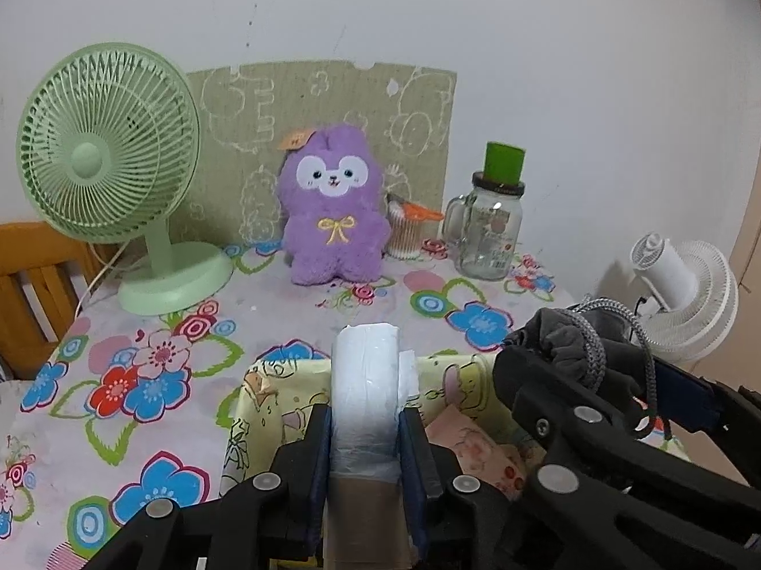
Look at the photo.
Compute the depth of the green desk fan in camera coordinates. Report lengths in cm.
Answer: 21.6 centimetres.
Width of the slimmer white roll located at 364,352 please. Report lengths in cm.
Answer: 2.2 centimetres.
Before I pick it up, is the purple plush toy wider than 5.8 centimetres?
Answer: Yep.
Give me the direct distance from the green desk fan located at 109,128 to the slimmer white roll located at 364,352. Report lengths in cm.
Answer: 30.0 centimetres.
What's the depth to the slimmer white roll located at 364,352? Report lengths in cm.
Answer: 12.7 centimetres.
